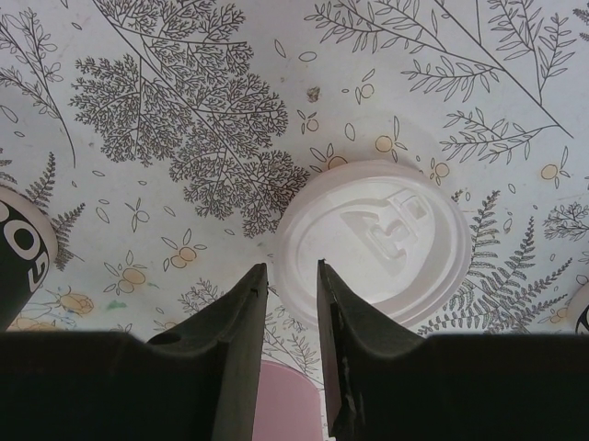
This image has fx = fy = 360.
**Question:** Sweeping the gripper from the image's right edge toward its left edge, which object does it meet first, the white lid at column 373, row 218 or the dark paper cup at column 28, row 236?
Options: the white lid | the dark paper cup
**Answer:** the white lid

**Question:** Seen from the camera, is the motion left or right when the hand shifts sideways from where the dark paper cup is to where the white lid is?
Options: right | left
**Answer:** right

